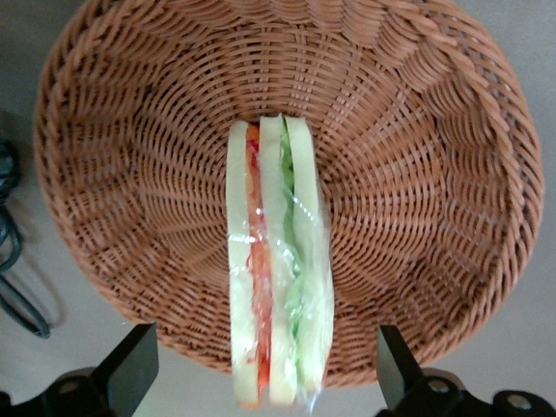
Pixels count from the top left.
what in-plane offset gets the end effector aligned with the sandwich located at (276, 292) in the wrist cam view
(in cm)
right 0.1 cm and up 0.6 cm
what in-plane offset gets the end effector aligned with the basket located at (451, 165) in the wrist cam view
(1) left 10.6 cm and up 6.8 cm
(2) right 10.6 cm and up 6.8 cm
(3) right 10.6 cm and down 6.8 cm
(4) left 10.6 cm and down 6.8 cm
2
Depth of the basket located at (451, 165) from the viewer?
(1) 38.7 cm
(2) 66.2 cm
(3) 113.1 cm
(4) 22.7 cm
4
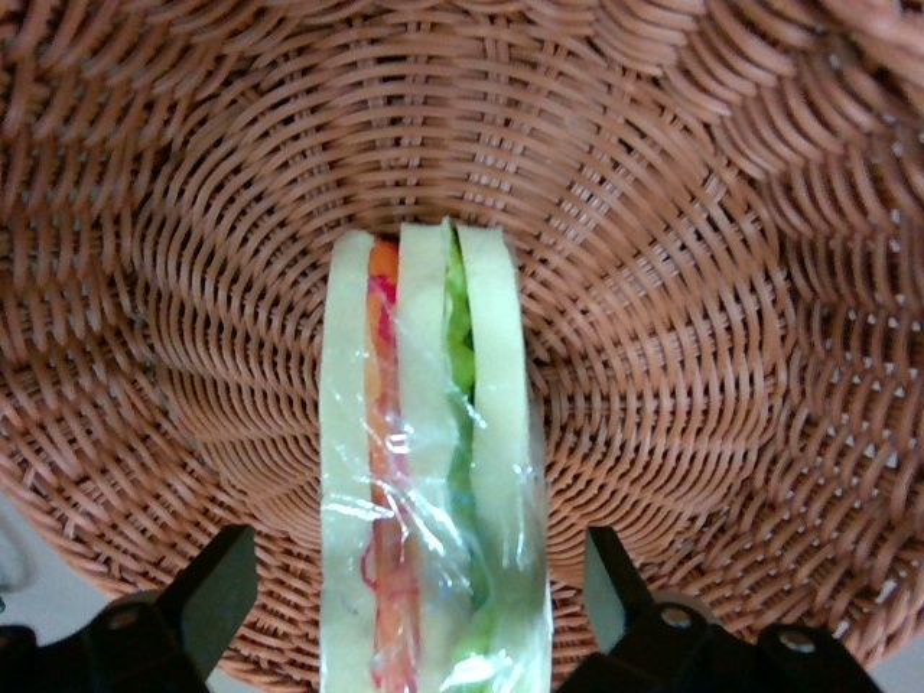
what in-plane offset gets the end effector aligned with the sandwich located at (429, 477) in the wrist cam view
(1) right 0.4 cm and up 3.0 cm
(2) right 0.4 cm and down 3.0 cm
1
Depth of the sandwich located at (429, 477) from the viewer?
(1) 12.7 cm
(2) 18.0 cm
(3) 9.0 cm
1
